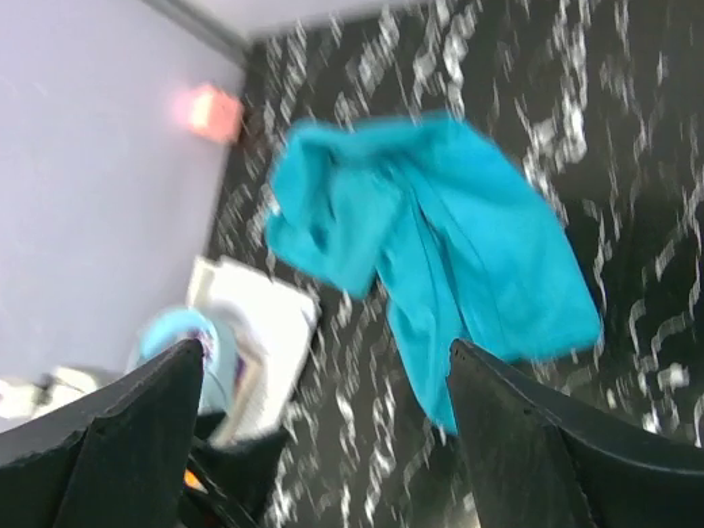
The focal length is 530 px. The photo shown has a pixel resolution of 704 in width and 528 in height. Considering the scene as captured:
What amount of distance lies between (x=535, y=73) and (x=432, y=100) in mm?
121

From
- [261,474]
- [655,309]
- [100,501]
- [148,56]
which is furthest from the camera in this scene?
[148,56]

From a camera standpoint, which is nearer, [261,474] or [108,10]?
[261,474]

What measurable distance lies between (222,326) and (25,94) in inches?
14.78

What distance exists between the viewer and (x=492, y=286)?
547 mm

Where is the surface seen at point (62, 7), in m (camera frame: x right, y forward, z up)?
(-0.364, 0.657, 0.323)

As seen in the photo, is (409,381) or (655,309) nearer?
(655,309)

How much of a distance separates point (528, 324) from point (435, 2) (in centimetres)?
42.3

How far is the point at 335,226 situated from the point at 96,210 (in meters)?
0.337

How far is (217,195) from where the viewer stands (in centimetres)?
85.4

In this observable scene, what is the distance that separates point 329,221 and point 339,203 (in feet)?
0.111

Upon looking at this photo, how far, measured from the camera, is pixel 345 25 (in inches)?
29.74

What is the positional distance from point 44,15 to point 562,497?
30.38 inches

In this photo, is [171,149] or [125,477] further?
[171,149]

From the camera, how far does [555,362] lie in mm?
513

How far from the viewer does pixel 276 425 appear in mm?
683

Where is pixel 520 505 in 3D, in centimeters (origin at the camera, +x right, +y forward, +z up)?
(3.1, 9.6, -4.4)

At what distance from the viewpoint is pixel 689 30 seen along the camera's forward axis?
507 millimetres

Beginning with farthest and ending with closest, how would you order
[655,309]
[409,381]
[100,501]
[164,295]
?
[164,295]
[409,381]
[655,309]
[100,501]

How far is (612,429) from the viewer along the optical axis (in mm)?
84

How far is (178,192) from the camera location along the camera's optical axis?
0.822m

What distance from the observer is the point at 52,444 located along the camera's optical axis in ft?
0.244

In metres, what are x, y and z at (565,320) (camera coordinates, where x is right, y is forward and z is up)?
(0.199, 0.502, -0.053)
